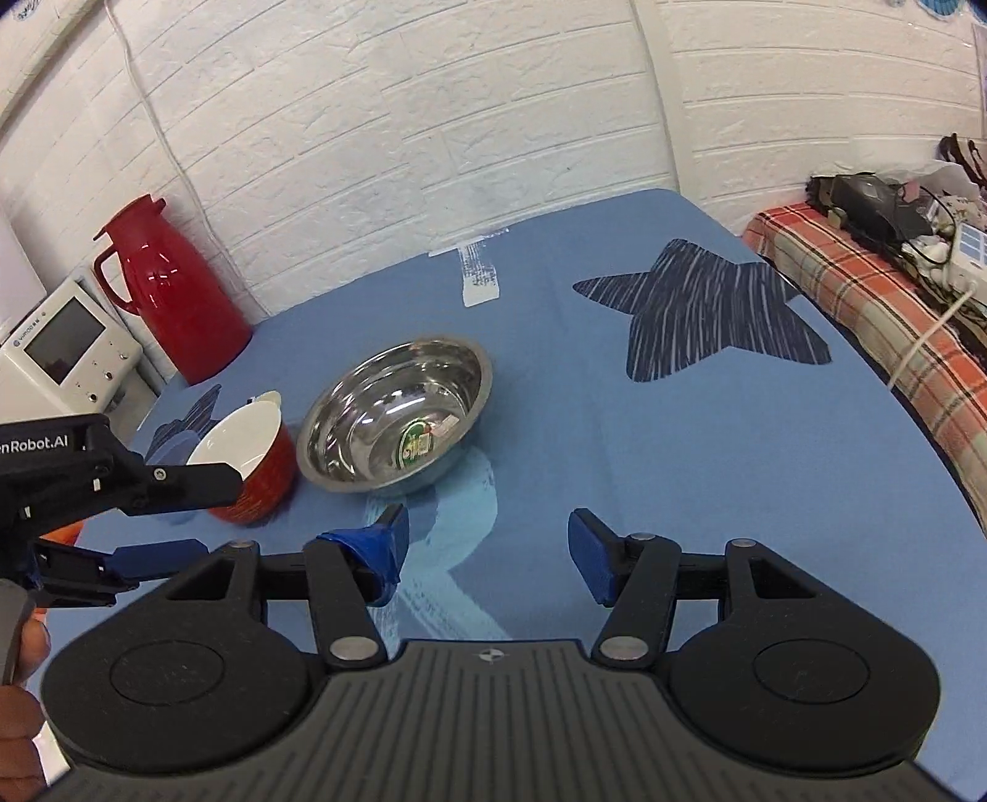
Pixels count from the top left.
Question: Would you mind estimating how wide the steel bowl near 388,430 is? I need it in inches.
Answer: Maybe 5.4 in.

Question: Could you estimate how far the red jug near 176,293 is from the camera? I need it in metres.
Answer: That's 0.537 m.

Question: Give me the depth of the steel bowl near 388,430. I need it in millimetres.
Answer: 341 mm from the camera.

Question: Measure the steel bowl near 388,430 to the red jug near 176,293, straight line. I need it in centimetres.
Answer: It comes to 46.1 cm.

